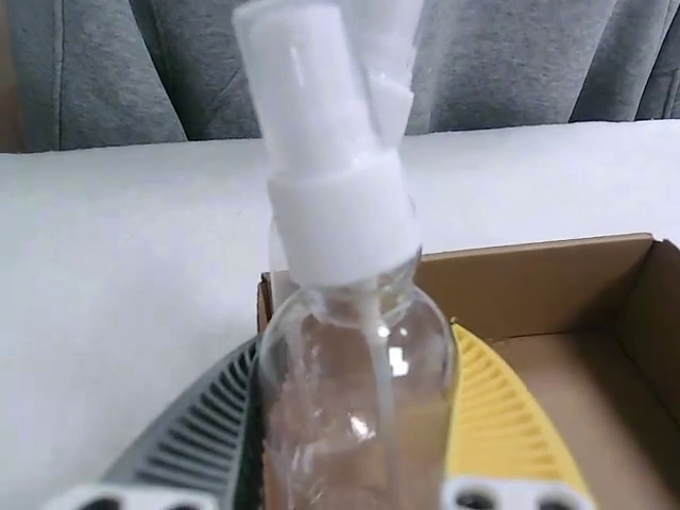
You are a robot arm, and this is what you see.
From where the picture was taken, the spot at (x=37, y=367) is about 194 mm away.
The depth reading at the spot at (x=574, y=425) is 181 mm.
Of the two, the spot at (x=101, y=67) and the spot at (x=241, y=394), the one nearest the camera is the spot at (x=241, y=394).
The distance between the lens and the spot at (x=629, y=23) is 339 mm.
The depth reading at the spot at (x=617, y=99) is 378 mm.
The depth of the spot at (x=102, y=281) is 233 mm.
